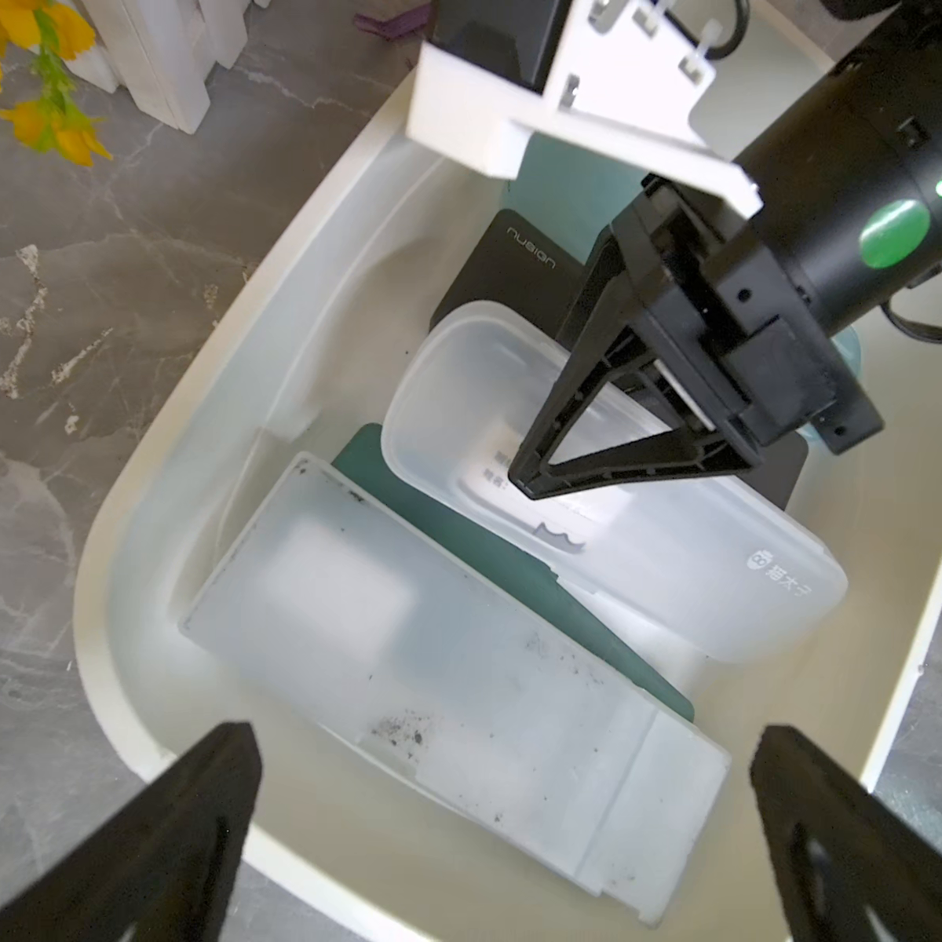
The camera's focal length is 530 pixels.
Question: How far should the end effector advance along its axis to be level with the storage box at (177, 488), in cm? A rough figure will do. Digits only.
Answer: 8

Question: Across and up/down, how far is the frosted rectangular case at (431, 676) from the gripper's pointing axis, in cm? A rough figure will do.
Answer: left 2, down 7

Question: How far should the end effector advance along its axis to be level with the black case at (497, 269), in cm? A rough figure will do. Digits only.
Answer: 19

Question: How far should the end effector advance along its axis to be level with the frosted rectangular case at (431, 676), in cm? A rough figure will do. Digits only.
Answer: 8

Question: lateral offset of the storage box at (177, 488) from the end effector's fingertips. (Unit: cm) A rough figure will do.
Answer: left 10

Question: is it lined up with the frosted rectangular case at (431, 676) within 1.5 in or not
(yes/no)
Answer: No.

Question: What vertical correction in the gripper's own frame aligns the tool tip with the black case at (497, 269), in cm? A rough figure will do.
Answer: up 5

